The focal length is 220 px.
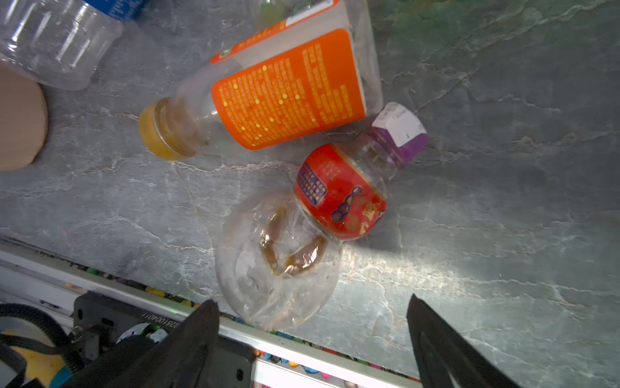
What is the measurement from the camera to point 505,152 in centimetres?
14.0

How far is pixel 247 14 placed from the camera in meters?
0.167

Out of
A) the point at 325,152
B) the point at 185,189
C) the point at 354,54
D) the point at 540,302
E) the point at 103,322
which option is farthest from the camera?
the point at 103,322

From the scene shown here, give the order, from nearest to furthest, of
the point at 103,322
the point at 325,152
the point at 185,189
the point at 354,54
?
the point at 354,54, the point at 325,152, the point at 185,189, the point at 103,322

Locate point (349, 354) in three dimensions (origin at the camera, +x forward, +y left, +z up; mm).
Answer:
(174, -30, -124)

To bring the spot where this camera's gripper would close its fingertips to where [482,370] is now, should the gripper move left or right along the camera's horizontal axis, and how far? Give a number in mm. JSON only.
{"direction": "right", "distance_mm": 45}

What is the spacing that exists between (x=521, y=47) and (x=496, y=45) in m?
0.014

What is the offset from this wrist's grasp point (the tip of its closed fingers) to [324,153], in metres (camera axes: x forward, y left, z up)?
(0.024, -0.007, 0.068)

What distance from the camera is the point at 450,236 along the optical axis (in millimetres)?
151

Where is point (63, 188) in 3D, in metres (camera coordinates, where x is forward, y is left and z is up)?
(0.224, 0.256, 0.000)

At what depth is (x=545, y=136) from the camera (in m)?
0.134

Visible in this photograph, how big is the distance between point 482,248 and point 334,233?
10.8 centimetres

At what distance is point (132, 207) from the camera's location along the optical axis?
0.680 ft

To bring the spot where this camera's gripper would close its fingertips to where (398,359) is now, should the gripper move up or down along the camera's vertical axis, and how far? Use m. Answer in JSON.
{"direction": "down", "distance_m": 0.071}

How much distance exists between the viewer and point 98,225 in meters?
0.219

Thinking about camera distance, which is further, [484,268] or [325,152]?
[484,268]

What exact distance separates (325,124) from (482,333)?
173 mm

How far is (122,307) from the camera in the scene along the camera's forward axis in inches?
8.41

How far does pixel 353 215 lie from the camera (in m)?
0.113

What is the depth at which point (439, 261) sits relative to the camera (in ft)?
0.505

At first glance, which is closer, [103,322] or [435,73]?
[435,73]

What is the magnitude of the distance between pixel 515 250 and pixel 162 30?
310 mm

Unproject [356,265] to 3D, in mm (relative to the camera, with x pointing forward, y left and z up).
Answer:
(167, -34, -55)

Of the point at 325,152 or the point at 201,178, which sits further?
the point at 201,178

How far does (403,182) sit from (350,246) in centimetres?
5.8

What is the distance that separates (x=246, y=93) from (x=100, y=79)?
0.196 metres

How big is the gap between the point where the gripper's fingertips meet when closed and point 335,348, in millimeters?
109
